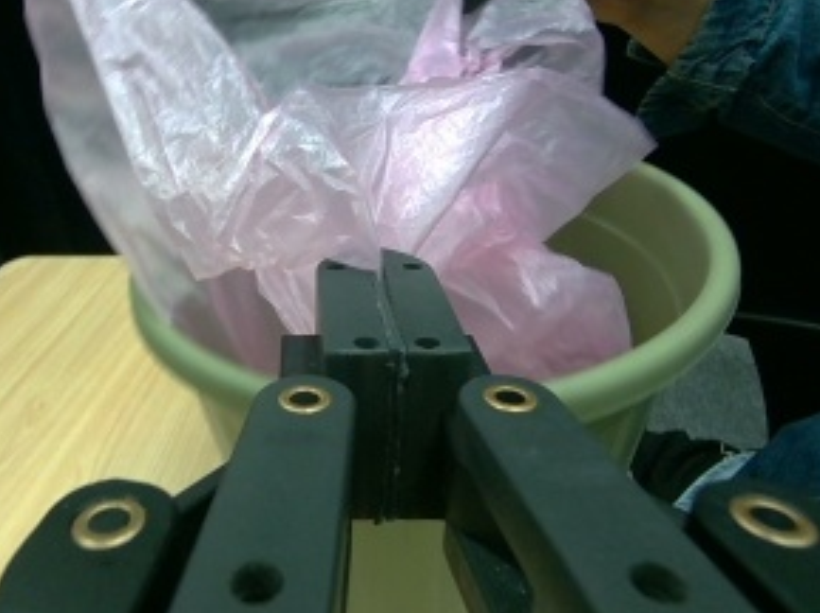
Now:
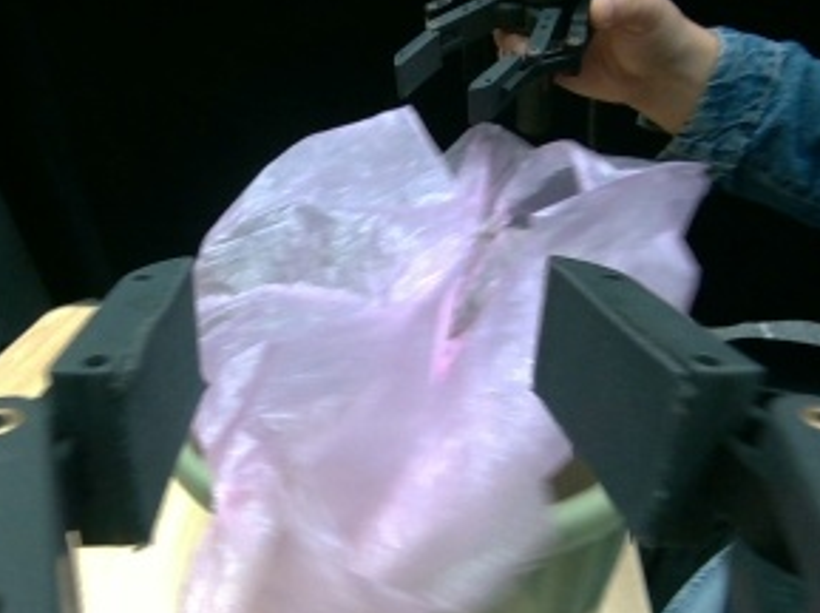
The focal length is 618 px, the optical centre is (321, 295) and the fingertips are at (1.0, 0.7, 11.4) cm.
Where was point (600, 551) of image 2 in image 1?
[635, 415]
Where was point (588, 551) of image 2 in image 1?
[624, 416]
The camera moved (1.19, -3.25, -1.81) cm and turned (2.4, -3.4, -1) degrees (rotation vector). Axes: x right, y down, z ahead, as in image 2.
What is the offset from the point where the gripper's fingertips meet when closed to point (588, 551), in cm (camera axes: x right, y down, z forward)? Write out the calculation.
In image 1: (624, 416)
Lens distortion: small
Without the rotation = (624, 416) rotated by (-2.4, 3.4, 1) degrees = (672, 453)
Shift in y = 453 − 551 = -98 px
Pixels from centre = 453 − 295 = 158 px
Depth = (focal length × move down − pixels from centre × move ahead) ÷ shift = (618 × (-3.25) − 158 × (-1.81)) ÷ (-98) = (-2008.5 − (-285.98)) ÷ (-98) = -1722.52 ÷ (-98) = 17.6 cm
Right of the camera = (x − centre x) × depth ÷ focal length = (588 − 321) × 17.6 ÷ 618 = 7.6 cm
Down from the camera = (y − centre y) × depth ÷ focal length = (551 − 295) × 17.6 ÷ 618 = 7.3 cm
From the fingertips = (right, down, depth) − fingertips = (7.6, 7.3, 17.6) − (1.0, 0.7, 11.4) = (6.6, 6.6, 6.2) cm
Would closing now pinch that exact spot? no
